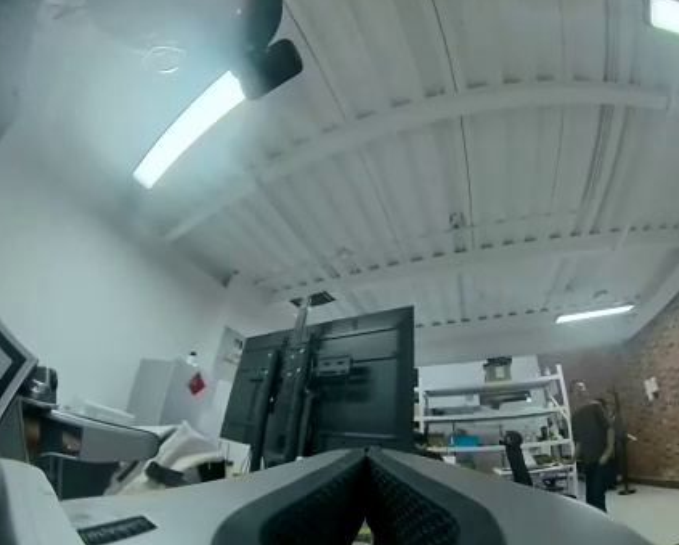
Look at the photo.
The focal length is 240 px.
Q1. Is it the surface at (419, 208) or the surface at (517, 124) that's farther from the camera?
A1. The surface at (419, 208)

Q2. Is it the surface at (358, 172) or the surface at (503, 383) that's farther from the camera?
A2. The surface at (503, 383)

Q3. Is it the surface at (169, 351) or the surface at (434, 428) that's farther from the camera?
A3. The surface at (434, 428)

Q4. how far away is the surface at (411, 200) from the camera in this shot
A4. Around 2.10m

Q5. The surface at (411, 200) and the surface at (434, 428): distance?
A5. Around 3.43m

